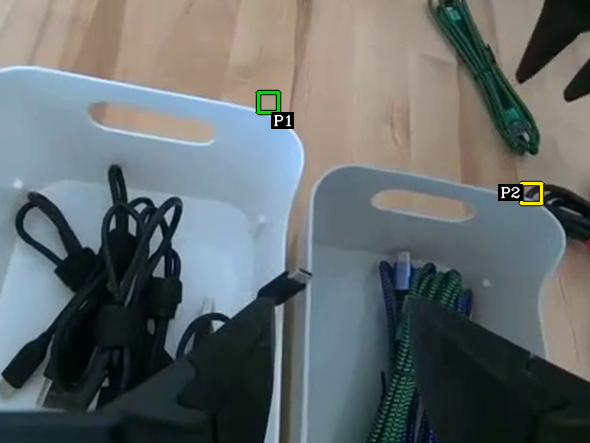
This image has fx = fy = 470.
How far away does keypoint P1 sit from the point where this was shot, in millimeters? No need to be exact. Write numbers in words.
Three hundred twenty-four millimetres
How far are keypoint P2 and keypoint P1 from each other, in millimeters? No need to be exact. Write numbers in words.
One hundred ninety-eight millimetres
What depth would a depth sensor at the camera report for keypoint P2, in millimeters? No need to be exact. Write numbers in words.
Three hundred thirty-three millimetres
